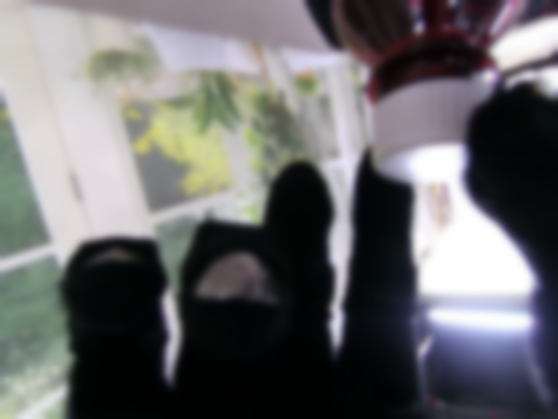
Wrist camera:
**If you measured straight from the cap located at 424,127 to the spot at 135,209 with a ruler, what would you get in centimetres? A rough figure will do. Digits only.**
47

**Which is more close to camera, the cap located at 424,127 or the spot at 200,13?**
cap located at 424,127

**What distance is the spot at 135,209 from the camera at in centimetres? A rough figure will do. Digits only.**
48

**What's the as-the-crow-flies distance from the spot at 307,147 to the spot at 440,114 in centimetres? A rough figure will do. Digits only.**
89

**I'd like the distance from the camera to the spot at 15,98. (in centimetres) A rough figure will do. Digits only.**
37

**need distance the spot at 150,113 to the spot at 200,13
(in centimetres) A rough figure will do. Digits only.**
18

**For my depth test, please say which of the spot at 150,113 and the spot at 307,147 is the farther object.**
spot at 307,147

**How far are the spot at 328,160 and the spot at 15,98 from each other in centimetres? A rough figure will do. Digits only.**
90

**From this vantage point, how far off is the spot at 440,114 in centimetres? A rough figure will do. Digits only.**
9

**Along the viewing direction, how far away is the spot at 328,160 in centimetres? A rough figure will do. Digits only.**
113

